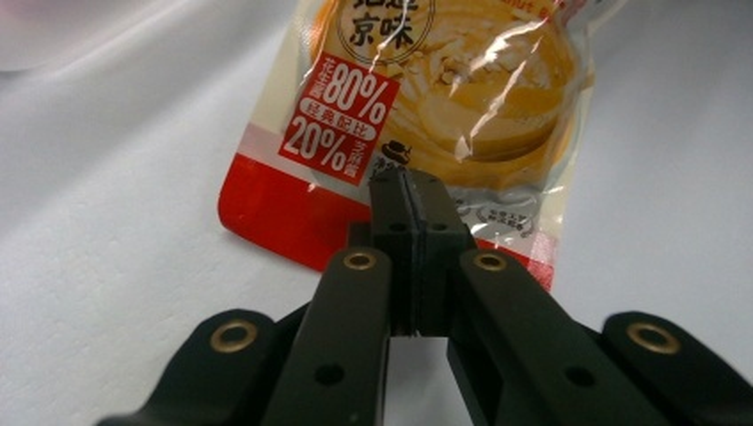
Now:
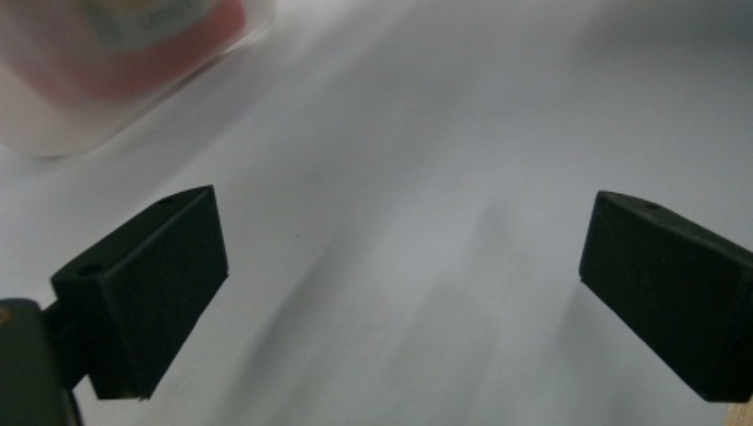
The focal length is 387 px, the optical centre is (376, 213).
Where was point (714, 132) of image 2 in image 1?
out of view
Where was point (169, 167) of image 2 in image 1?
[151, 103]
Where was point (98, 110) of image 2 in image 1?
[59, 22]
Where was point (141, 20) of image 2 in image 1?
out of view
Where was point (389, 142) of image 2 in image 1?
hidden
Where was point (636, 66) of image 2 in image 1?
[690, 33]
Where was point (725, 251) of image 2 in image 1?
on the gripper
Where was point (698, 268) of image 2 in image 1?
on the gripper
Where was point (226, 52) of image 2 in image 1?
out of view
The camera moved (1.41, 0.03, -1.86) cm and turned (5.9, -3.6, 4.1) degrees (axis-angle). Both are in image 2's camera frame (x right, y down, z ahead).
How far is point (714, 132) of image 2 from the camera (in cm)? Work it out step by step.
Same point in image 1: out of view, so can't triangulate
Depth ~ 15.2 cm
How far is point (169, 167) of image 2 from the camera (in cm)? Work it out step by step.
Same point in image 1: (151, 103)
Lens distortion: small
Without the rotation = (151, 103) rotated by (-5.9, 3.6, -4.1) degrees = (181, 162)
Shift in x = 181 - 169 = 12 px
Pixels from centre = 181 - 376 = -195 px
Depth = (focal length * move right - pixels from centre * move ahead) / shift = (387 * 1.41 - (-195) * (-1.86)) / 12 = (545.67 - 362.7) / 12 = 182.97 / 12 = 15.2 cm
